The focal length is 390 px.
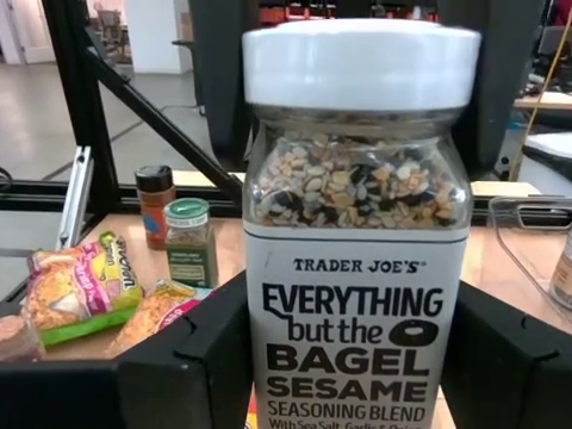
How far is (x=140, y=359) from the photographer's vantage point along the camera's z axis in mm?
58

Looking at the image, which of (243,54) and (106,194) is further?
(106,194)

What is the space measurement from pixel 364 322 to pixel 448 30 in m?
0.054

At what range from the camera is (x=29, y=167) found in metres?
2.853

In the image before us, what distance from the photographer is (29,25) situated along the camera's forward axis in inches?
186.28

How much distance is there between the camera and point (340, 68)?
0.061 meters

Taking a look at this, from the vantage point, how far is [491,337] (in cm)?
6.6

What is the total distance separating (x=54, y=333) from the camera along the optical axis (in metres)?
0.356

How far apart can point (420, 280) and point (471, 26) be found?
0.053m

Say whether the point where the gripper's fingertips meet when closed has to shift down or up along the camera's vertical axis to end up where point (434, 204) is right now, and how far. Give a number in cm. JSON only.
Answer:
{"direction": "up", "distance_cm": 2.1}

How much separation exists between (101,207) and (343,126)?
59.9cm

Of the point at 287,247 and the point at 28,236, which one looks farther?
the point at 28,236

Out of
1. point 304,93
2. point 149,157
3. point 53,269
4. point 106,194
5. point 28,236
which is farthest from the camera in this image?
point 149,157

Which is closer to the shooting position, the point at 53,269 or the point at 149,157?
the point at 53,269

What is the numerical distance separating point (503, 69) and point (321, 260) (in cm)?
5.1

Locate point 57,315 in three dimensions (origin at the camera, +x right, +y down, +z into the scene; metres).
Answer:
(-0.210, 0.093, 0.360)

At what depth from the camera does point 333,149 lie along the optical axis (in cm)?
6.7

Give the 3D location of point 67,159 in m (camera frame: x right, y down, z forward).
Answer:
(-1.690, -0.429, 3.029)

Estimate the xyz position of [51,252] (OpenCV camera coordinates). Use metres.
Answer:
(-0.258, 0.042, 0.432)

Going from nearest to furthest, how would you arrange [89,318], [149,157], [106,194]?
1. [89,318]
2. [106,194]
3. [149,157]

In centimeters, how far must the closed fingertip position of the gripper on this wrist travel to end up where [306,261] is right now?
4.0

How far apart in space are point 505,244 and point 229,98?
383mm

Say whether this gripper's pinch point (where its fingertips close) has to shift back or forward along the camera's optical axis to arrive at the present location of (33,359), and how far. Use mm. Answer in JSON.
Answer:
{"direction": "forward", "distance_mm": 213}

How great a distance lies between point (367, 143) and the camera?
0.067 meters

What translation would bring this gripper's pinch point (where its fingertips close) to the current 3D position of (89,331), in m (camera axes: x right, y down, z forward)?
(-0.202, 0.093, 0.264)

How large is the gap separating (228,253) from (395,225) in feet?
1.509

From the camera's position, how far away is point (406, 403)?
0.081 metres
